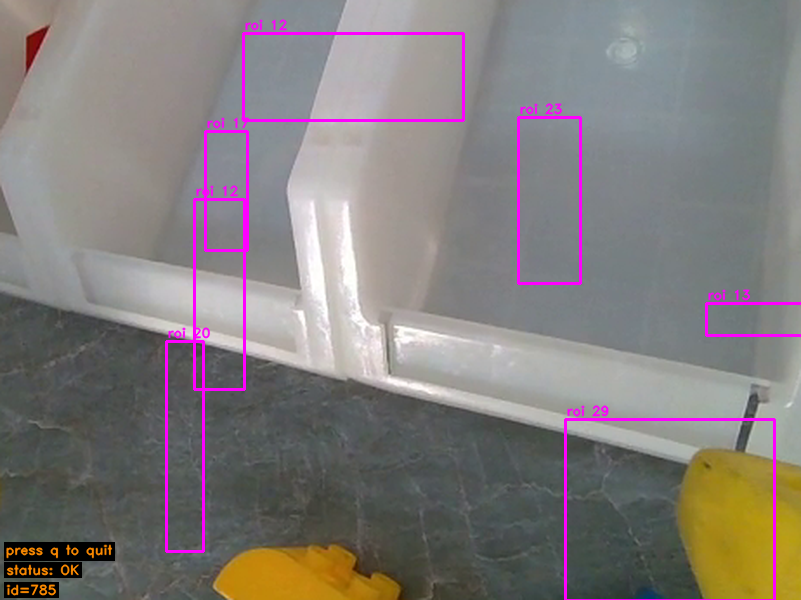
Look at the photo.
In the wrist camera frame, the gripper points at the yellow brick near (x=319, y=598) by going down.
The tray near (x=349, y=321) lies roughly 3.9 inches from the fingertips.
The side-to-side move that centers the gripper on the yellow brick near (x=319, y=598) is 0.2 inches to the left.
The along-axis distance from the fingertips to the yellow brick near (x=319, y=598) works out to 2.0 inches.
